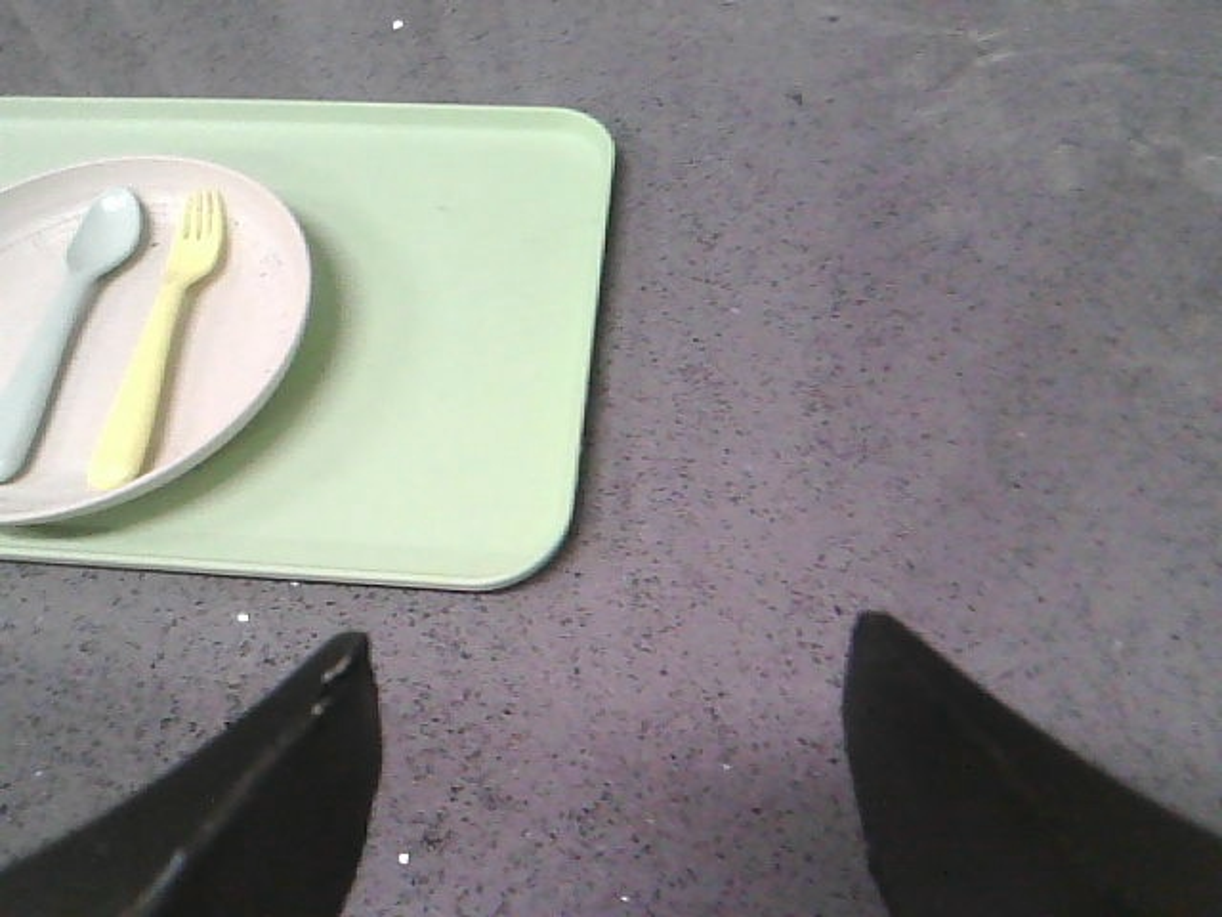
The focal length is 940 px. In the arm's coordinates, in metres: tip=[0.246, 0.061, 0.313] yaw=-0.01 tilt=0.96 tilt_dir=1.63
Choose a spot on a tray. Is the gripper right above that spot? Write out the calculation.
Tray: pixel (409, 457)
Spot straight below the gripper: below the image
Offset right in the image ≈ -0.105 m
Offset up in the image ≈ 0.169 m
Image right, in the arm's axes = (cos(yaw), sin(yaw)) = (cos(-0.01), sin(-0.01)) = (1.000, -0.010)
Image up, in the arm's axes = (-sin(yaw), cos(yaw)) = (0.010, 1.000)
Move = offset right × image right + offset up × image up = -0.105 × (1.000, -0.010) + 0.169 × (0.010, 1.000) = (-0.103, 0.170) m
Goal = tip + move = (0.246, 0.061) + (-0.103, 0.170) = (0.143, 0.231) m
Length of the move = √((-0.103)² + 0.170²) = 0.199 m
Lined up (within 0.02 m)? 0.199 ≥ 0.02, so no
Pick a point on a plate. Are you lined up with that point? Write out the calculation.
Plate: pixel (243, 319)
Spot straight below the gripper: below the image
Offset right in the image ≈ -0.182 m
Offset up in the image ≈ 0.239 m
Image right, in the arm's axes = (cos(yaw), sin(yaw)) = (cos(-0.01), sin(-0.01)) = (1.000, -0.010)
Image up, in the arm's axes = (-sin(yaw), cos(yaw)) = (0.010, 1.000)
Move = offset right × image right + offset up × image up = -0.182 × (1.000, -0.010) + 0.239 × (0.010, 1.000) = (-0.180, 0.241) m
Goal = tip + move = (0.246, 0.061) + (-0.180, 0.241) = (0.066, 0.302) m
Length of the move = √((-0.180)² + 0.241²) = 0.301 m
Lined up (within 0.02 m)? 0.301 ≥ 0.02, so no
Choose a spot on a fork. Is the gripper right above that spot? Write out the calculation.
Fork: pixel (121, 449)
Spot straight below the gripper: below the image
Offset right in the image ≈ -0.215 m
Offset up in the image ≈ 0.169 m
Image right, in the arm's axes = (cos(yaw), sin(yaw)) = (cos(-0.01), sin(-0.01)) = (1.000, -0.010)
Image up, in the arm's axes = (-sin(yaw), cos(yaw)) = (0.010, 1.000)
Move = offset right × image right + offset up × image up = -0.215 × (1.000, -0.010) + 0.169 × (0.010, 1.000) = (-0.213, 0.171) m
Goal = tip + move = (0.246, 0.061) + (-0.213, 0.171) = (0.033, 0.232) m
Length of the move = √((-0.213)² + 0.171²) = 0.273 m
Lined up (within 0.02 m)? 0.273 ≥ 0.02, so no
